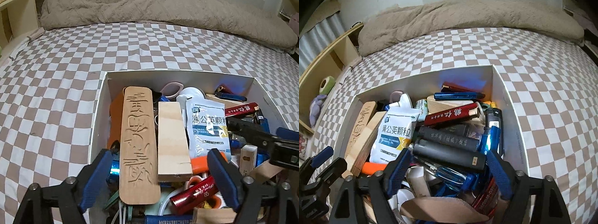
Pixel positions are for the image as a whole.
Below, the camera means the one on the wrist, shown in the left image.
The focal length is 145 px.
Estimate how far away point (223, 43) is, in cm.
62.1
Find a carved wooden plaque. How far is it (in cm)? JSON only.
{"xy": [139, 146], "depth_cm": 15.9}
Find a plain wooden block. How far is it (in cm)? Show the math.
Pixel: (173, 139)
Opposite edges: (158, 142), (187, 141)
Apparent size = sqrt((187 - 158)**2 + (142 - 141)**2) = 29 px
Real size ~ 3.2 cm
Distance from the camera = focal length * real size / apparent size = 145 * 3.2 / 29 = 16.0 cm
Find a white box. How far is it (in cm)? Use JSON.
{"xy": [178, 74], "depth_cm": 24.0}
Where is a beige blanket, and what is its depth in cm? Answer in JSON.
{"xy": [159, 7], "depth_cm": 63.4}
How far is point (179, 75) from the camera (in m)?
0.240
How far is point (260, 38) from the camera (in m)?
0.707
